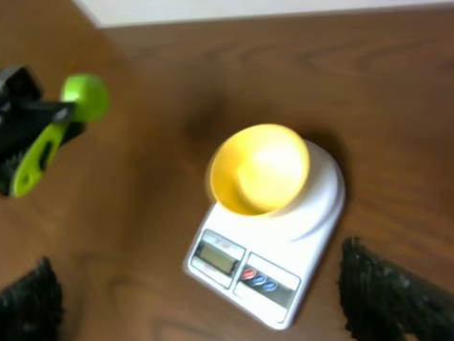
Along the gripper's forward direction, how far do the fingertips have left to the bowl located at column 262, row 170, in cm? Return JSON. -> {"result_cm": 29}
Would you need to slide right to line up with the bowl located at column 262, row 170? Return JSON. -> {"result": true}
